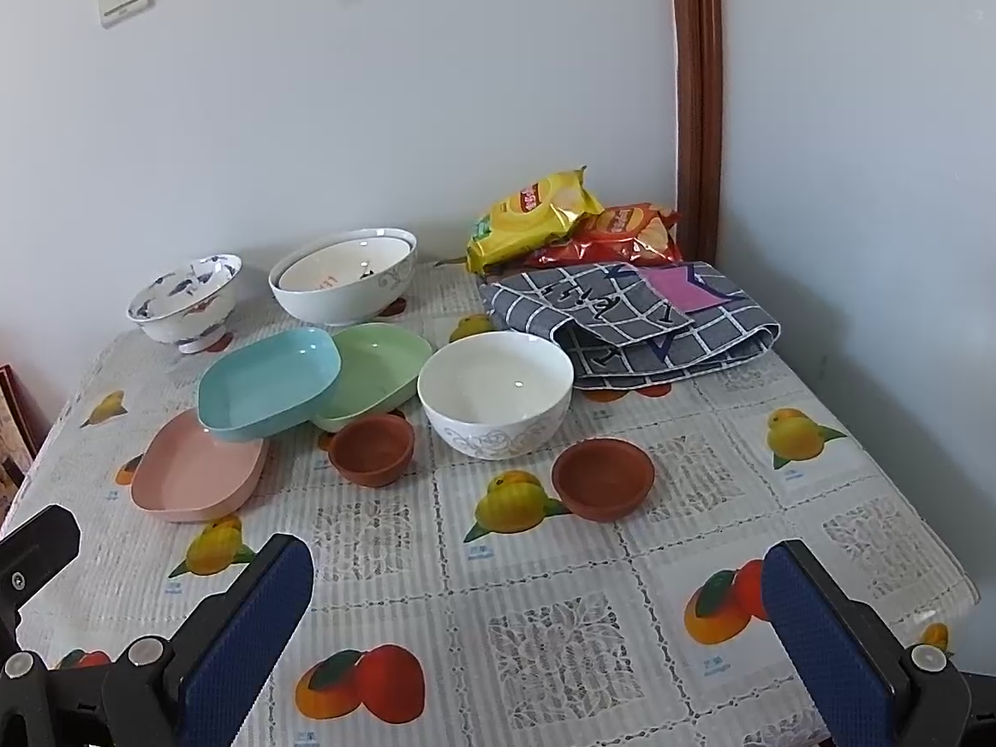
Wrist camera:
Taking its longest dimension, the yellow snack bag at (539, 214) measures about 16.6 cm.
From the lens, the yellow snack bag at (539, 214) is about 62.2 cm away.
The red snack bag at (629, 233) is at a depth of 61.8 cm.
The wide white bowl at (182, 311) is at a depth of 52.4 cm.
